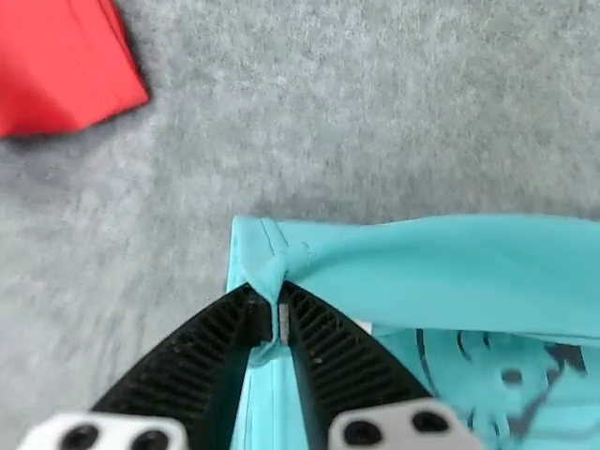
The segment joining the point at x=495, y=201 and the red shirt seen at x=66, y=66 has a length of 24.9 centimetres.
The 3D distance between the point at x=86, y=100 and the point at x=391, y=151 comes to 17.1 centimetres.
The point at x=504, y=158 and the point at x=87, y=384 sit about 26.9 centimetres from each other.
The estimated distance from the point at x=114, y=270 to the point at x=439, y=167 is 19.5 centimetres.
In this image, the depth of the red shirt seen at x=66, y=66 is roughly 22.5 centimetres.
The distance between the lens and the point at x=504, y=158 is 24.8 centimetres.
